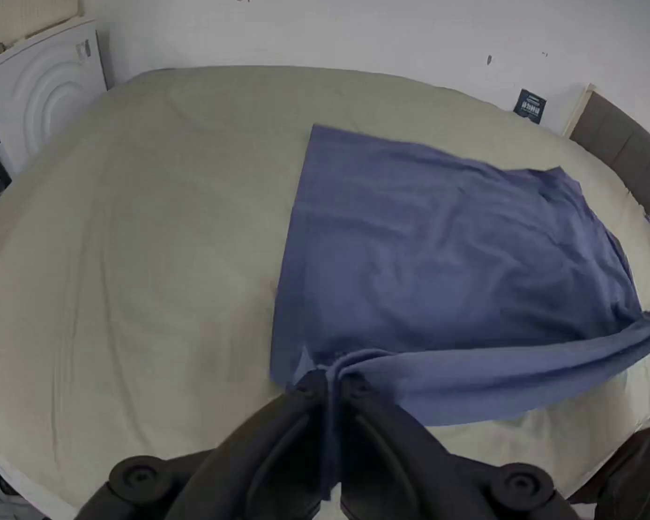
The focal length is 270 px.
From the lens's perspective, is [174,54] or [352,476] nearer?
[352,476]

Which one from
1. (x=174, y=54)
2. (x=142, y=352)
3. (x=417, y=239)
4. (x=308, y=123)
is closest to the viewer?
(x=142, y=352)

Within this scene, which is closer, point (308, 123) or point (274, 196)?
point (274, 196)

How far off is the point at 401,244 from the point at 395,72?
926 millimetres

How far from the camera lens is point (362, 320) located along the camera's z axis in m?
0.212

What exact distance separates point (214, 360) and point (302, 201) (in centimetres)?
18.6

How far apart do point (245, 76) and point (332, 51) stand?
380mm

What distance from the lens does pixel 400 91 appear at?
65.6 centimetres

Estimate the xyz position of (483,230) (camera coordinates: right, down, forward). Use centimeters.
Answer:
(19.2, -3.7, 28.5)

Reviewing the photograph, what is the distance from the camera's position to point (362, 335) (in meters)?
0.205

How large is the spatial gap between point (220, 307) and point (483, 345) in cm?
23.2

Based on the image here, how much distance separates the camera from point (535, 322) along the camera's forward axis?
8.68 inches

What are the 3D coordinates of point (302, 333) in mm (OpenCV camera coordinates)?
(-18, 57, 202)

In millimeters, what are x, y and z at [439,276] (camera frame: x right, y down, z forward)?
(111, 16, 243)

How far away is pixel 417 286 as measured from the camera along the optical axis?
0.236 m

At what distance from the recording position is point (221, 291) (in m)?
0.219

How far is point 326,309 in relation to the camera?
21.5 cm

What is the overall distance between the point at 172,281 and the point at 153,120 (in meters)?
0.416

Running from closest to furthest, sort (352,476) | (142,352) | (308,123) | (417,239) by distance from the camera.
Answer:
1. (352,476)
2. (142,352)
3. (417,239)
4. (308,123)

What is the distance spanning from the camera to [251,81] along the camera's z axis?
0.591m

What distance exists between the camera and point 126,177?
305mm

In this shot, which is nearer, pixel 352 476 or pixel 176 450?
pixel 352 476

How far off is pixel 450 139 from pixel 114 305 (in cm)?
59.1
